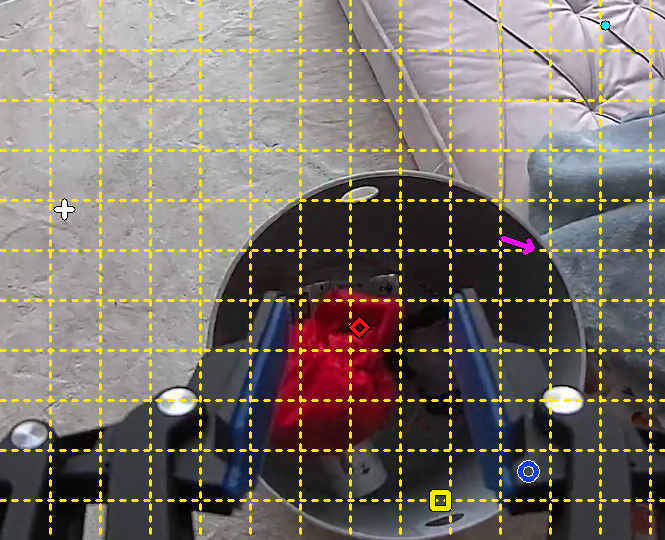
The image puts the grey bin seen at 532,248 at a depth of 31 cm.
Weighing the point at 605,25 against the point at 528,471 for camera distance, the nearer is the point at 528,471.
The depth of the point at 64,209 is 57 cm.
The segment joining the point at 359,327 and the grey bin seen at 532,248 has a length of 12 cm.
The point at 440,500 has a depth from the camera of 33 cm.
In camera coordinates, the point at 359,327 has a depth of 27 cm.
